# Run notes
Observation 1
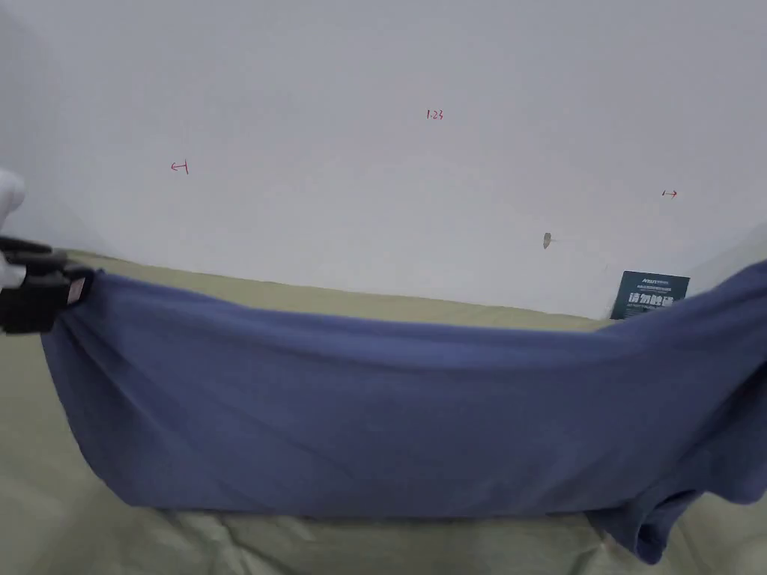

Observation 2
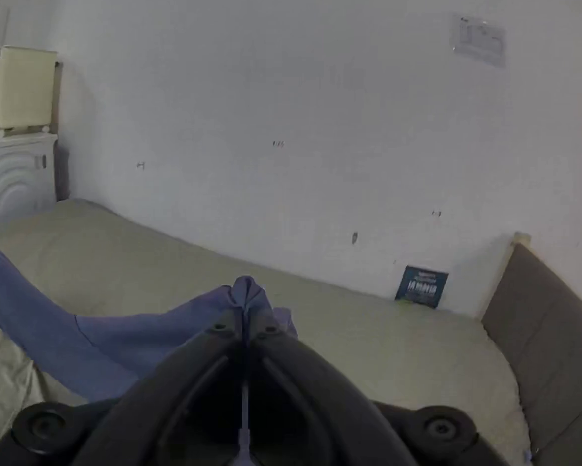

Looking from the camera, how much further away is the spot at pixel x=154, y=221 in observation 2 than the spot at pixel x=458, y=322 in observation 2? roughly 32.5 centimetres
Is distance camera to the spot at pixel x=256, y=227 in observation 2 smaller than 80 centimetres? no
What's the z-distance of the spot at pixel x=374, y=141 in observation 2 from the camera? roughly 90.4 centimetres
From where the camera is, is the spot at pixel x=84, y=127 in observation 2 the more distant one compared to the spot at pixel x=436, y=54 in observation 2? yes
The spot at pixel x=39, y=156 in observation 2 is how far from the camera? roughly 104.0 centimetres
